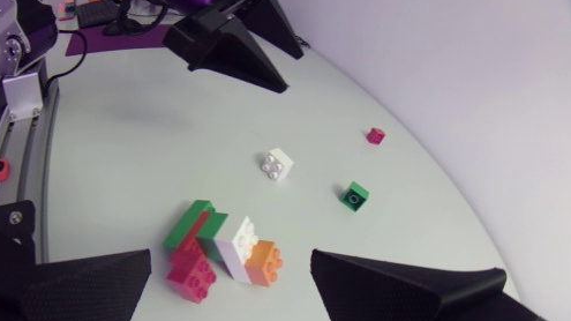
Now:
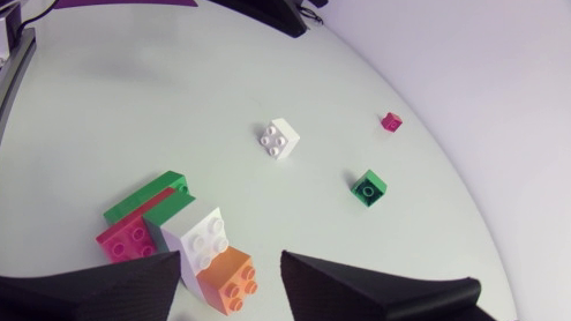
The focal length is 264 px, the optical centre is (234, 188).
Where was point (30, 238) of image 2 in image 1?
[90, 255]
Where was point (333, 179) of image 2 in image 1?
[324, 192]
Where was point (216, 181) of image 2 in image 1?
[230, 202]
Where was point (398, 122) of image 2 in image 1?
[381, 136]
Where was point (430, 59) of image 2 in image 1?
[410, 70]
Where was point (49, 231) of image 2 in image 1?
[105, 249]
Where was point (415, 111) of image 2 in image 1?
[402, 121]
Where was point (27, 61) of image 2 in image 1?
[56, 109]
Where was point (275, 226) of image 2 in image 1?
[279, 233]
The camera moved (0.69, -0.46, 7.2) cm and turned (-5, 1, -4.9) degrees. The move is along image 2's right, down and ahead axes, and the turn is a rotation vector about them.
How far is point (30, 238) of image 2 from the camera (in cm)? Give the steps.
Same point in image 1: (90, 255)
Lens distortion: too large to triangulate
Depth ≈ 15.5 cm
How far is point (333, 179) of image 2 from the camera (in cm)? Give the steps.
Same point in image 1: (324, 192)
Lens distortion: small
Corrected for the turn = (324, 192) rotated by (5, -1, 4.9) degrees = (319, 176)
Parallax in x = 319 - 333 = -14 px
Pixels from centre = 319 - 234 = 85 px
Depth = (focal length · move right - pixels from centre · move ahead) / parallax = (264 · 0.69 - 85 · 7.2) / (-14) = (182.16 - 612) / (-14) = -429.84 / (-14) = 30.7 cm
